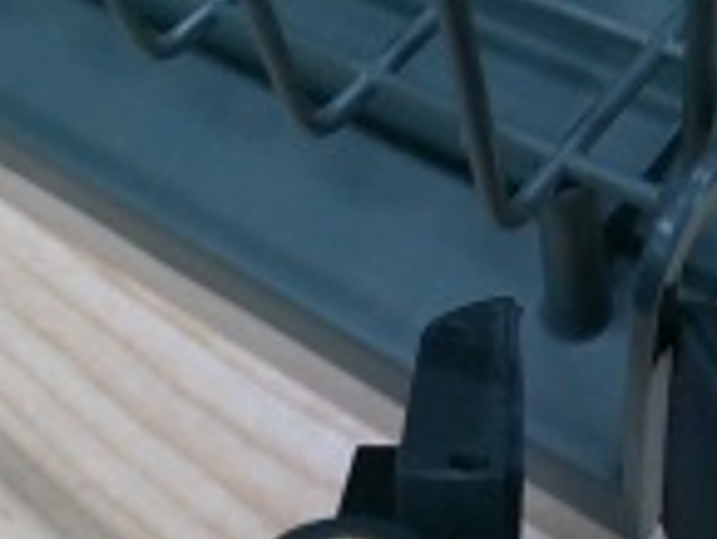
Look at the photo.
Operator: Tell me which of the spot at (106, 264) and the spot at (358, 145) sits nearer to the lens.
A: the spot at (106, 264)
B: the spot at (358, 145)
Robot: B
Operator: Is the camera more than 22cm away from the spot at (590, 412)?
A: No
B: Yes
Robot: A
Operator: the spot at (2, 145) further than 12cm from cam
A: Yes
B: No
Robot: A
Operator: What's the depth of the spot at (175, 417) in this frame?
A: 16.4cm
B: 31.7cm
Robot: A
